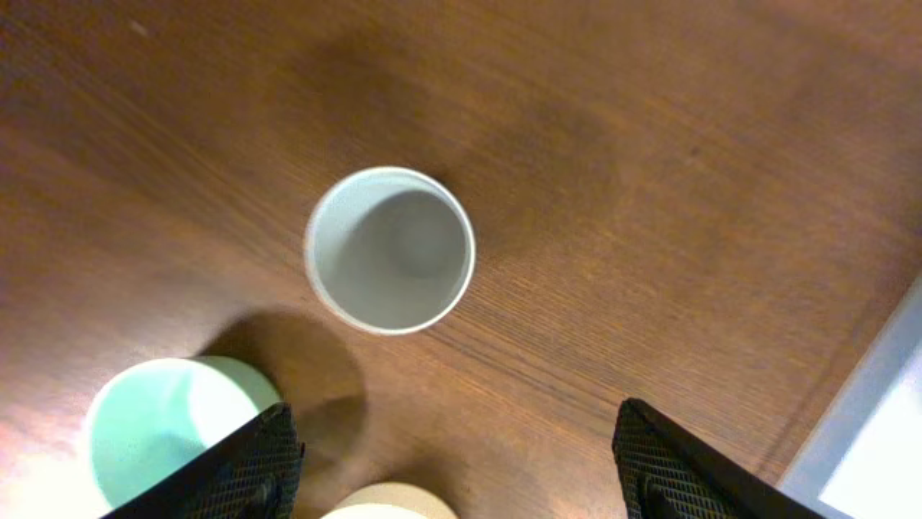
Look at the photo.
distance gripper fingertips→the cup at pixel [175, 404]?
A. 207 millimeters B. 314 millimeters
B
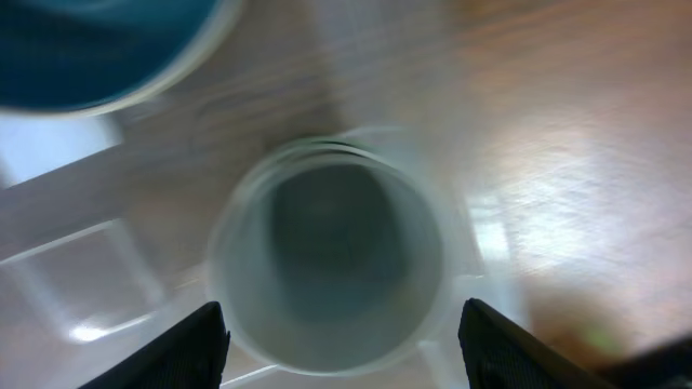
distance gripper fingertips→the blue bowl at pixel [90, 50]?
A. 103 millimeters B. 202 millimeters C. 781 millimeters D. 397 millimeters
B
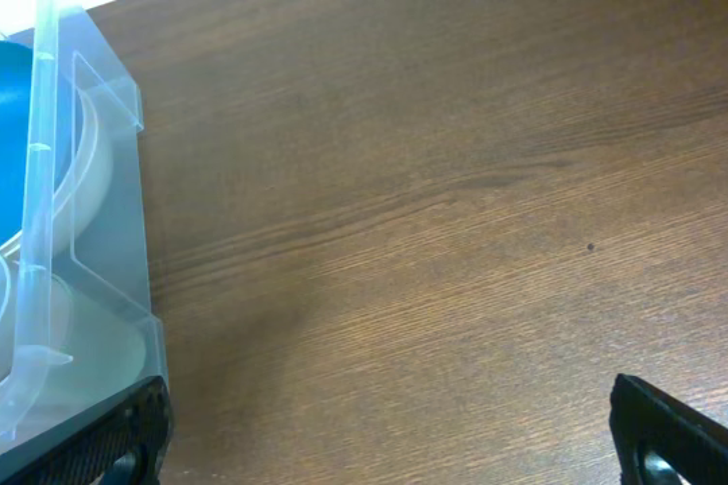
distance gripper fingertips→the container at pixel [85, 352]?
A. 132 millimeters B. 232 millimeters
B
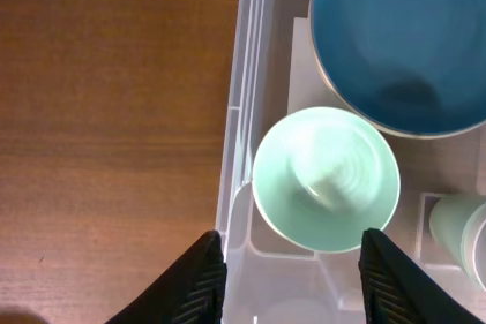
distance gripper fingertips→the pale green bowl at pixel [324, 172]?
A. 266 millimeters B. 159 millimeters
A
